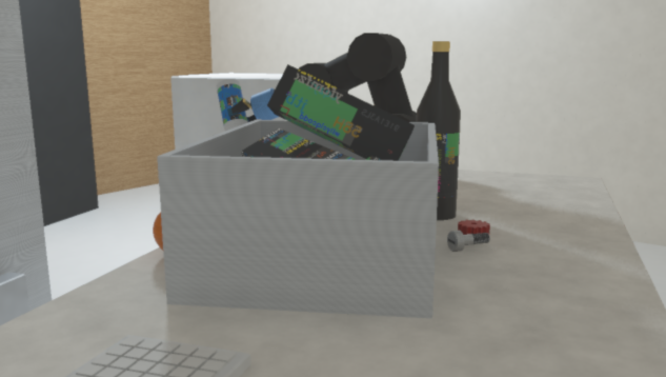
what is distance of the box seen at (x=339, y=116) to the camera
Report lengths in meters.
~0.879 m

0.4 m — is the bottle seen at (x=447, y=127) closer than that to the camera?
no

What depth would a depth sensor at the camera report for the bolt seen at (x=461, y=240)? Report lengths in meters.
~0.885 m

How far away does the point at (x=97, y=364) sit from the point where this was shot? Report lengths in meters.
~0.541 m

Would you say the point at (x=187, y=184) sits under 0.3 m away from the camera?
no

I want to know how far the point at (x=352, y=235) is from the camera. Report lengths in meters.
~0.662 m

